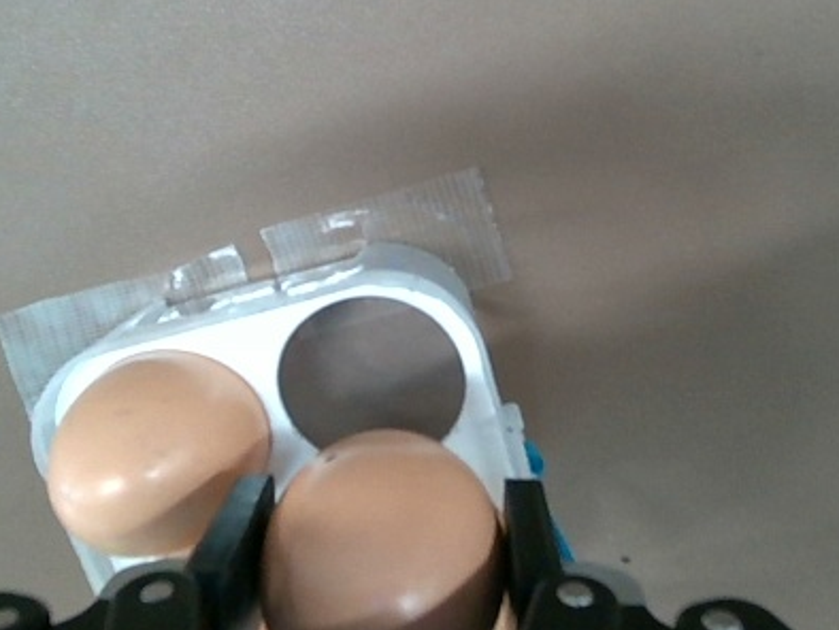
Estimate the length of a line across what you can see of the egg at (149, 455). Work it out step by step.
True size ≈ 4.3 cm
Edge pixels: (77, 535), (229, 369)
Size in the image = sqrt((229 - 77)^2 + (535 - 369)^2) = 225 px
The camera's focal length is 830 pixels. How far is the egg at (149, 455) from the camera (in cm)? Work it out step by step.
Distance = focal length * true size / size in the image = 830 * 4.3 / 225 = 15.9 cm
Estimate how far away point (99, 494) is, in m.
0.155
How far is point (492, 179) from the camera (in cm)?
20.6
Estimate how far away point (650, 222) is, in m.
0.209
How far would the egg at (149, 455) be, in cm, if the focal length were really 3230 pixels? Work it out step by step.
Distance = focal length * true size / size in the image = 3230 * 4.3 / 225 = 61.7 cm
